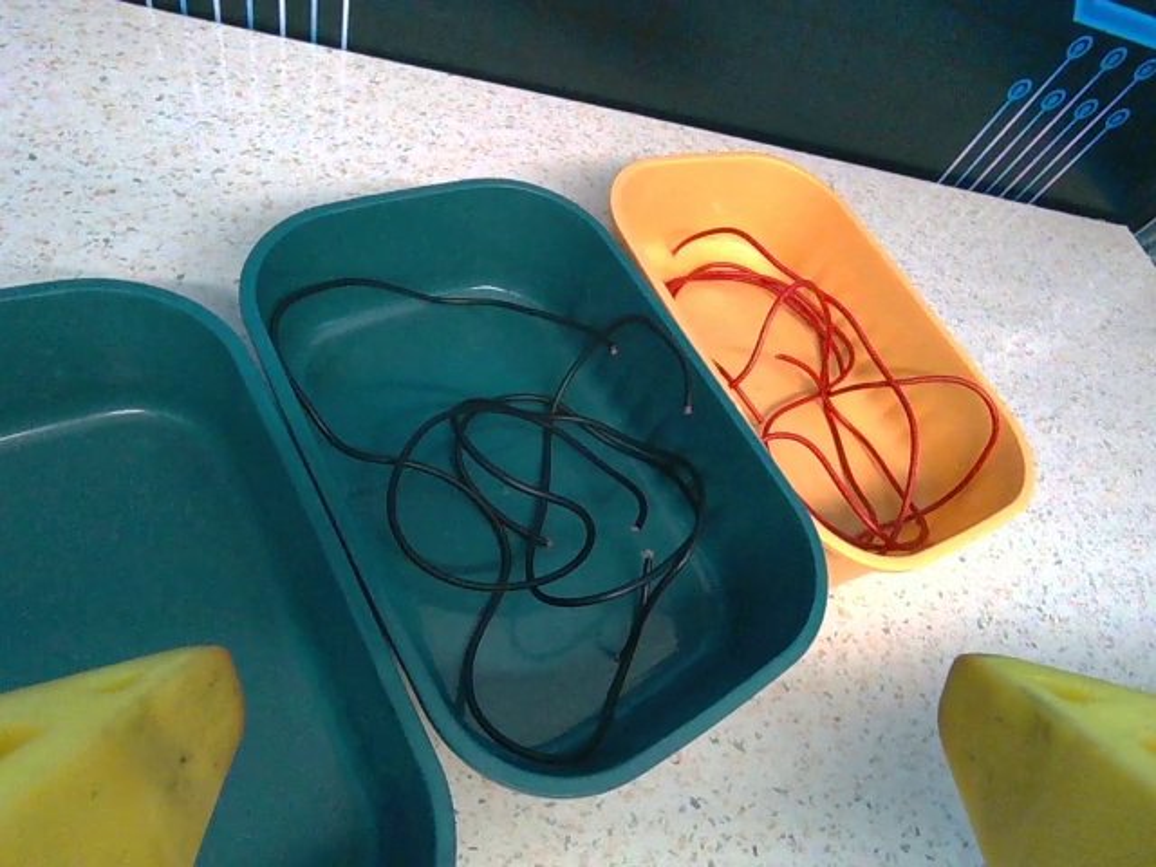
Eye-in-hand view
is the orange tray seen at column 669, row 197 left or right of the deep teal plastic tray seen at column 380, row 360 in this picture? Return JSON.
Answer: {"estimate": "right"}
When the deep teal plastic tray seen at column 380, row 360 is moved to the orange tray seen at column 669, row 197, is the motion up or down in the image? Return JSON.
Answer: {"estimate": "up"}
